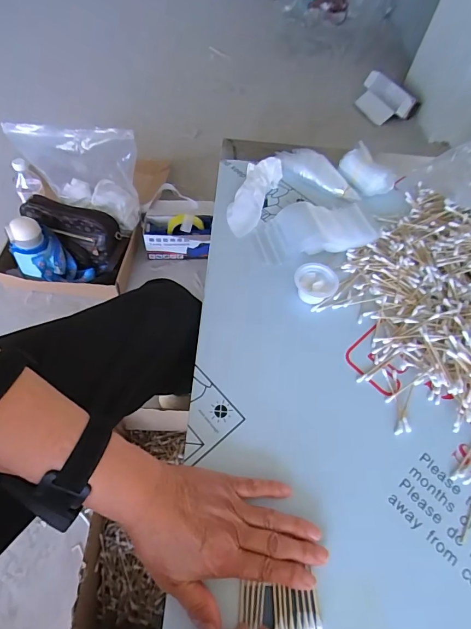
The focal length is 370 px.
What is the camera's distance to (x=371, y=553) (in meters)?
0.331

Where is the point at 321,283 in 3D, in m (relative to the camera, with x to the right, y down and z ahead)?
(0.108, -0.039, 0.461)

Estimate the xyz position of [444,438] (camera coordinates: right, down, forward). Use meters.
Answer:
(0.221, 0.132, 0.389)

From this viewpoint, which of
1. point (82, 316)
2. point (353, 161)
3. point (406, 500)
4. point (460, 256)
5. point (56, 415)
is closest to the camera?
point (56, 415)

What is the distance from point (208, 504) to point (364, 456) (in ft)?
0.548

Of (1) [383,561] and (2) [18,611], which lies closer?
(1) [383,561]

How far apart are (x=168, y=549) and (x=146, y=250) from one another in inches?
34.34

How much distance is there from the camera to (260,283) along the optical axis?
1.608ft

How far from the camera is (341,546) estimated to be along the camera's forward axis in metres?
0.332

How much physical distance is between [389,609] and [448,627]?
1.91 inches

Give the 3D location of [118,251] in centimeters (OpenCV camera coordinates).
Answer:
(-31.5, -16.8, 98.7)

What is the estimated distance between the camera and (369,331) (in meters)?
0.452

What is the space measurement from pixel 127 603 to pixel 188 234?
0.800 metres

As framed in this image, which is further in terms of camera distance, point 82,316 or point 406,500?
point 82,316

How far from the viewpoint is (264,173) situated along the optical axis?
1.858 feet

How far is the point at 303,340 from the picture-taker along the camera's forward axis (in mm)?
452

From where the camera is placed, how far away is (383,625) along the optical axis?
304 millimetres

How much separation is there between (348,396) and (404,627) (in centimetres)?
19.8

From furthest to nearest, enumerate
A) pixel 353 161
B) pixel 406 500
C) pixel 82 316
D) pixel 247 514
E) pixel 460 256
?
1. pixel 353 161
2. pixel 460 256
3. pixel 82 316
4. pixel 406 500
5. pixel 247 514

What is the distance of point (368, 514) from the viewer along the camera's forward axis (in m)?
0.348

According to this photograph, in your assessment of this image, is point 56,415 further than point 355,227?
No

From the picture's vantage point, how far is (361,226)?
1.678 feet

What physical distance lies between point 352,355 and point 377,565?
0.206 meters
